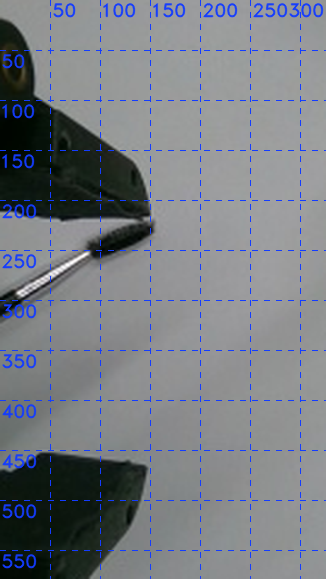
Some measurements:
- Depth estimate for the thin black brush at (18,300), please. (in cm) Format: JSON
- {"estimate_cm": 17.6}
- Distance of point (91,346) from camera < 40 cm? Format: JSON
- {"estimate": true}
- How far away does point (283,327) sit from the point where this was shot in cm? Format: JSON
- {"estimate_cm": 22.1}
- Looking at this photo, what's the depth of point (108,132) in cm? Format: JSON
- {"estimate_cm": 19.9}
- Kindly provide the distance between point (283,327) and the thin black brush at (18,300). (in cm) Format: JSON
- {"estimate_cm": 10.9}
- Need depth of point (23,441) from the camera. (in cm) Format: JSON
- {"estimate_cm": 17.2}
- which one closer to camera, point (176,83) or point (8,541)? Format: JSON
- {"estimate": "point (8,541)"}
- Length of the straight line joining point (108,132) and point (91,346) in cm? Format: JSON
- {"estimate_cm": 8.0}
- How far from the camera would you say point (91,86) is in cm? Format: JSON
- {"estimate_cm": 19.8}
